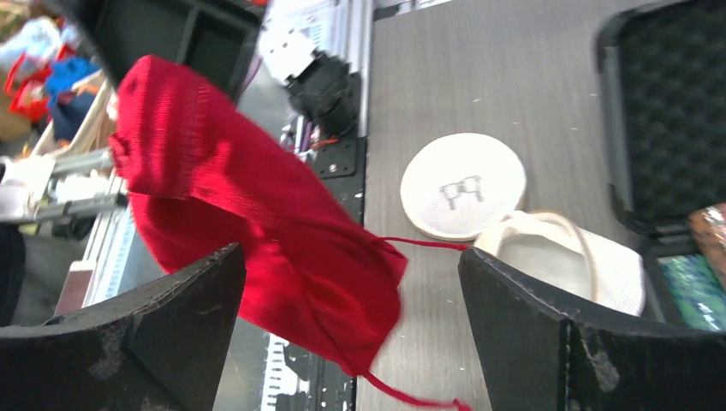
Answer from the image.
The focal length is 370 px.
Query: Tapping the bag near <223, 190> on its right edge sends it which way, toward the centre or away from the centre of the image?
Result: away from the centre
Query: To set a sponge in the opposite half of the image from the part of the black case near <661, 40>, should the robot put it in the right or left half?
Result: left
Query: If the bag near <223, 190> were dragged vertically to the bottom of the photo, would the bottom-right quarter contain it?
Result: no
